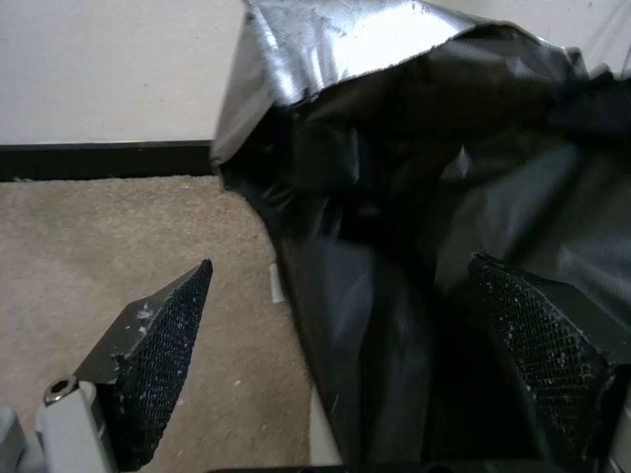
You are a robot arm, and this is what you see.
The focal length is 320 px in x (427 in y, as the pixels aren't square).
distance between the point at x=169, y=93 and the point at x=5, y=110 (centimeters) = 22.8
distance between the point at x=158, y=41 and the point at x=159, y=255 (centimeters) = 22.9
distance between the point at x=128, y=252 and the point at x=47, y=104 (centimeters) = 19.5
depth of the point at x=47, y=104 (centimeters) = 45.8
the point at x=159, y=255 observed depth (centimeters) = 48.5
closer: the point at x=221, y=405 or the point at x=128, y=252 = point at x=221, y=405
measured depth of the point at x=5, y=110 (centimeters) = 45.3
